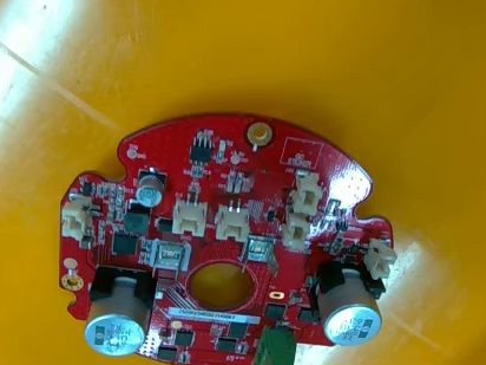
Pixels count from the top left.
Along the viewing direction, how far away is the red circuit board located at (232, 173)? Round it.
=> 5 inches.
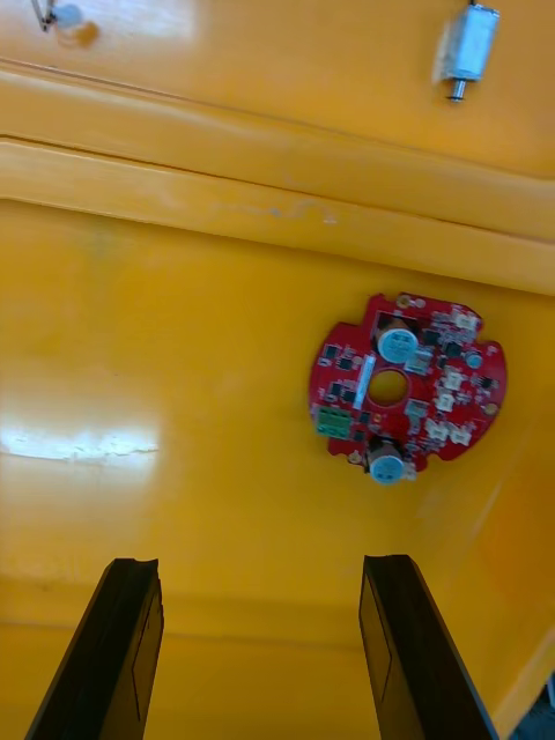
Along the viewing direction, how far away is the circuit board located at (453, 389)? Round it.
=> 8 inches.
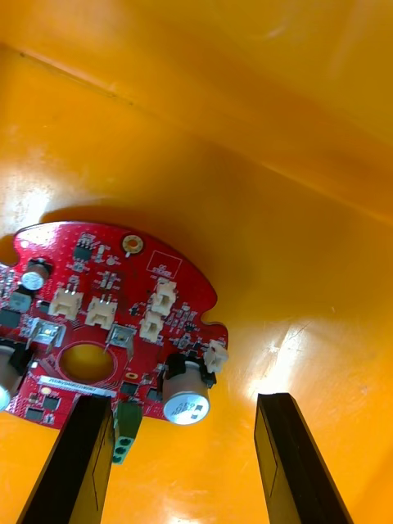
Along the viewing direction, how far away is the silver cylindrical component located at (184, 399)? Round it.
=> 4 inches.
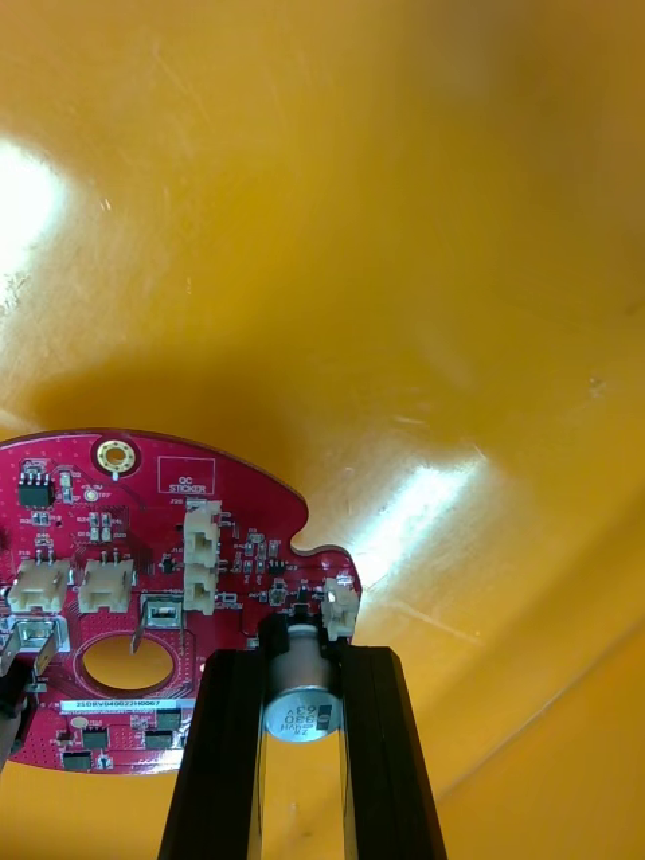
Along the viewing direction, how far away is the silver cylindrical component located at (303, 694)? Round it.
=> 4 inches.
